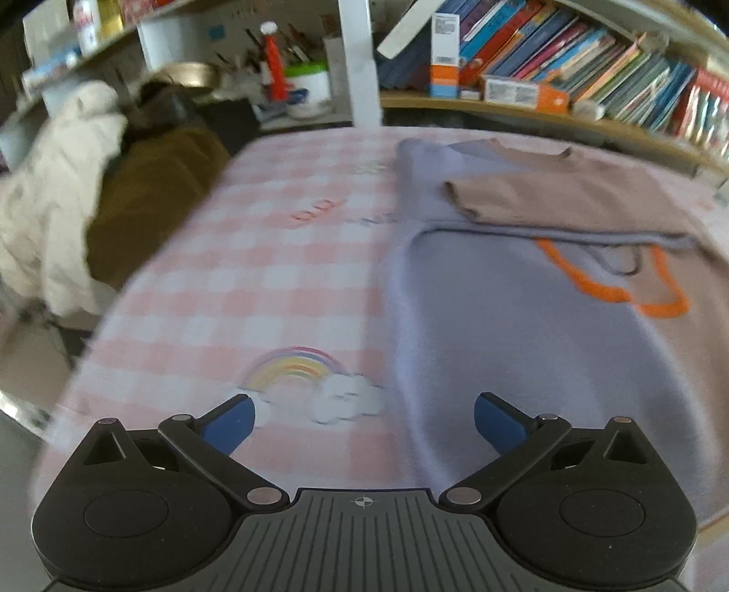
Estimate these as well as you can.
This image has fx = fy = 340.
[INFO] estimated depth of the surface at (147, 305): 24.9cm
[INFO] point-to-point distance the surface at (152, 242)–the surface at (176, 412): 19.8cm
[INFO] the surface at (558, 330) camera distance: 18.7cm
